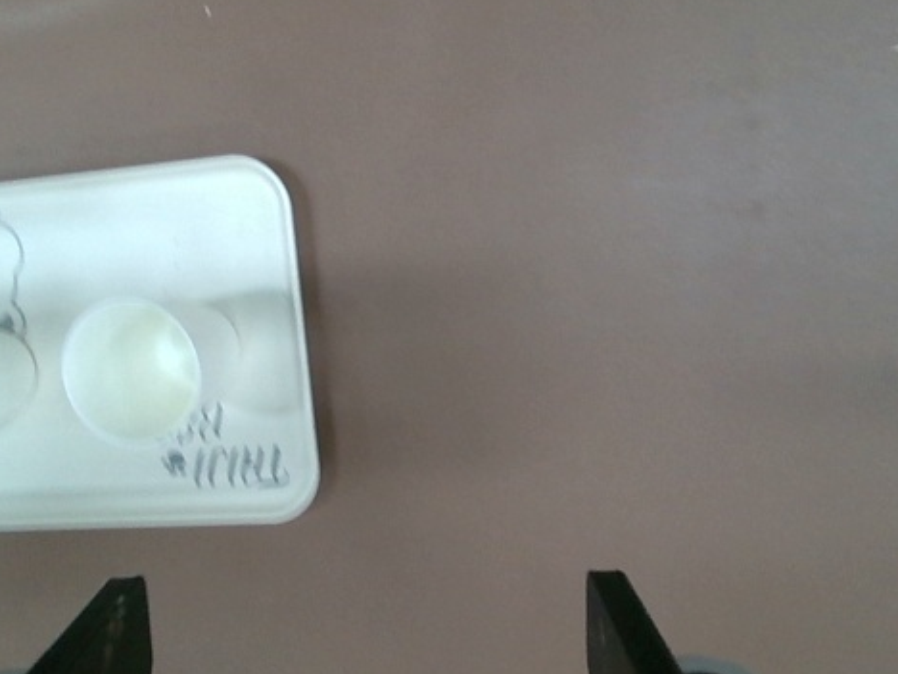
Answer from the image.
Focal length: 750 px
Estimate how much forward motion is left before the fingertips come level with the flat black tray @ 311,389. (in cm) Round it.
This image doesn't seem to have a flat black tray in it.
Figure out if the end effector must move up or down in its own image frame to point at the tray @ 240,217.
up
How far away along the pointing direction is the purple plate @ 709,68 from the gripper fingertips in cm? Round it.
This image doesn't seem to have a purple plate in it.
